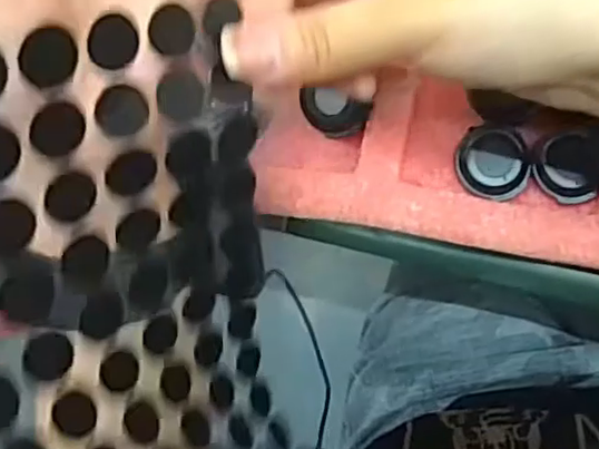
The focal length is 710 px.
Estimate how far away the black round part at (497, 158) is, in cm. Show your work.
Edge pixels: (491, 126), (491, 200)
True span ≈ 3.0 cm
Span in the image = 200 - 126 = 74 px
Depth = focal length · true span / span in the image = 710 · 3.0 / 74 = 28.8 cm
